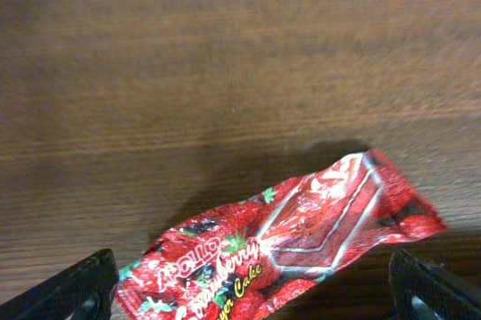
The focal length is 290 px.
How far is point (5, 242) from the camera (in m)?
0.140
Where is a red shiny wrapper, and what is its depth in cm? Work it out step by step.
Pixel: (231, 263)
Opposite edges: (250, 199), (297, 295)
Size in the image = √((297 − 250)² + (295 − 199)²) = 107 px
Real size ≈ 4.6 cm
Depth = focal length × real size ÷ size in the image = 290 × 4.6 ÷ 107 = 12.5 cm
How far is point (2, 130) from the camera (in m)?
0.142
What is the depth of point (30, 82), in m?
0.143
